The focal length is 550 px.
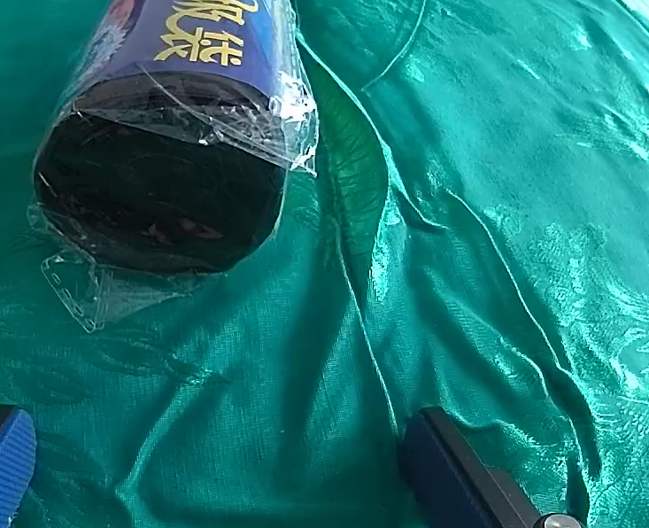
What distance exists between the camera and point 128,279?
13.4 cm

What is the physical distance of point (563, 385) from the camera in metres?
0.134

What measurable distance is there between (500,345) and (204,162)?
0.290 ft

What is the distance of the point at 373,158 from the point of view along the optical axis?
0.165 metres

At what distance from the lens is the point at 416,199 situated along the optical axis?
16.5 cm

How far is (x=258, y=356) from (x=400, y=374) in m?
0.035

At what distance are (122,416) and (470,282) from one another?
0.321 feet

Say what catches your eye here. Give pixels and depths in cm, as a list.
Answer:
- green tablecloth (532, 126): 20.3 cm

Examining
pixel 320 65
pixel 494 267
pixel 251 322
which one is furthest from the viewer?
pixel 320 65

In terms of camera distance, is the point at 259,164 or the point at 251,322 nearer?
the point at 259,164

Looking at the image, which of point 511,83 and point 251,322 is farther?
point 511,83

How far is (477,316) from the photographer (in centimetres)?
14.4

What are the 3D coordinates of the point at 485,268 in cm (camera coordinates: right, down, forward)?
(4.7, 0.1, 15.4)

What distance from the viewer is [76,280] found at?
0.131 metres

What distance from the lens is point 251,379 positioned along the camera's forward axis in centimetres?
12.4

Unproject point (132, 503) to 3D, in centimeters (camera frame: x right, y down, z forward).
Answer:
(-3.9, 5.1, 10.2)

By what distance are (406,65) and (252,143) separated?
5.08 inches

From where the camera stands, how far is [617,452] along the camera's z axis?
125mm
